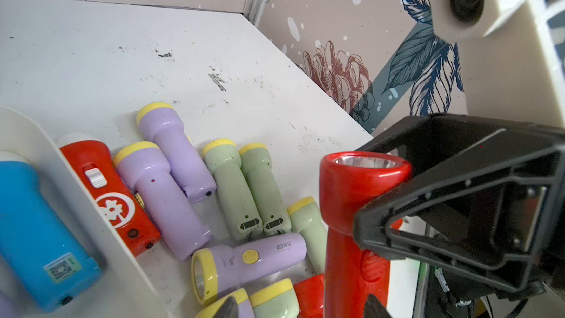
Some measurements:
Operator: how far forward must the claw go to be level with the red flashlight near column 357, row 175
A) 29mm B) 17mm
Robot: A
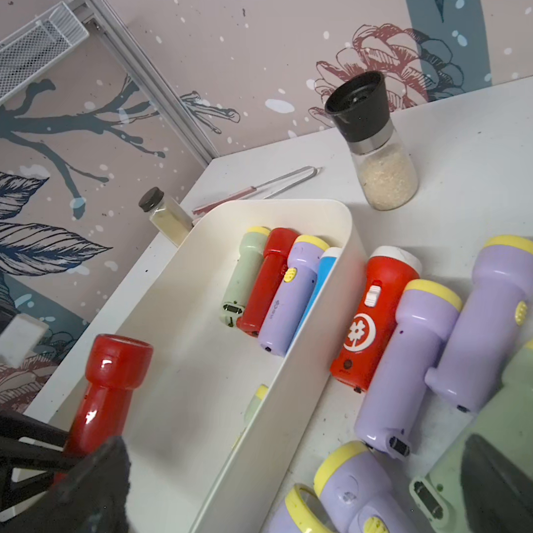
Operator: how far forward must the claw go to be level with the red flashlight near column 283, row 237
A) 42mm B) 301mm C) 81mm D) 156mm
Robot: B
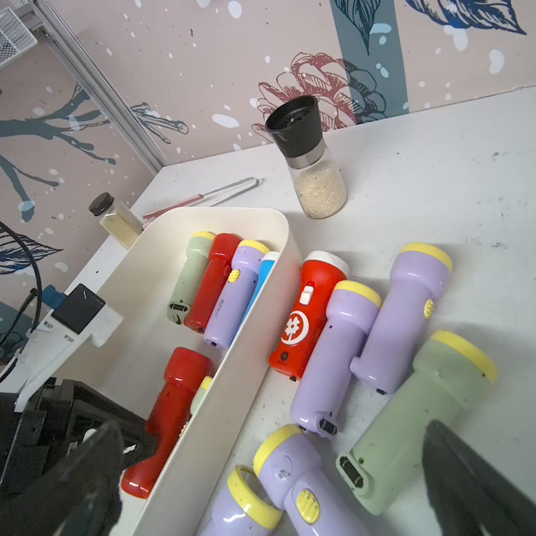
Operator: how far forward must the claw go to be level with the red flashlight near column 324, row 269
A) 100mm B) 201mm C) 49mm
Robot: B
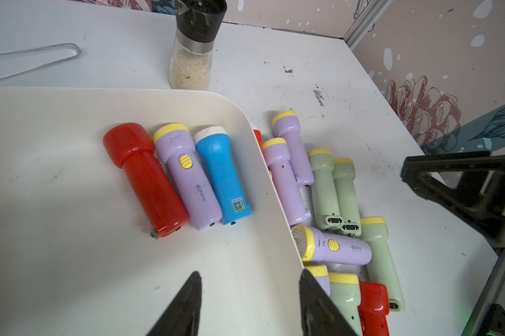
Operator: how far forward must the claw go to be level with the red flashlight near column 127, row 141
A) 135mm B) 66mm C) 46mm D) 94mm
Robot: A
